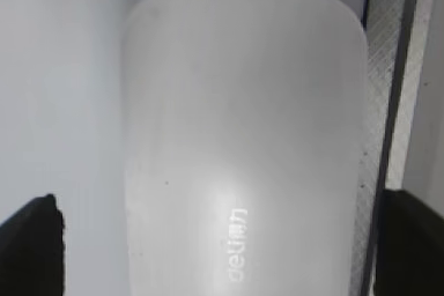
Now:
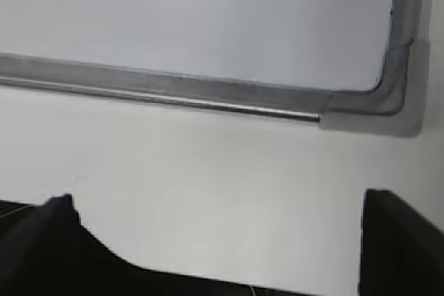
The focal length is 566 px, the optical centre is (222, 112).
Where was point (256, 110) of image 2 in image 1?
out of view
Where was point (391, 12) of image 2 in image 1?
out of view
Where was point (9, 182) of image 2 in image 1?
out of view
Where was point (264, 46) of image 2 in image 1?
out of view
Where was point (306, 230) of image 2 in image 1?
out of view
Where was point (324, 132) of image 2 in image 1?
out of view
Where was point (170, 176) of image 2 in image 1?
out of view
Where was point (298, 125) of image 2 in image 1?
out of view
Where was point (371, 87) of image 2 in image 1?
out of view
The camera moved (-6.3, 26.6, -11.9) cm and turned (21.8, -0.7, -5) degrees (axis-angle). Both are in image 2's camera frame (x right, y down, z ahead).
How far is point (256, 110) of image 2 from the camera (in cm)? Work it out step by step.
Same point in image 1: out of view, so can't triangulate
Depth ~ 28.4 cm
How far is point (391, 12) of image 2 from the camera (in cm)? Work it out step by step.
Same point in image 1: out of view, so can't triangulate
Depth ~ 28.2 cm
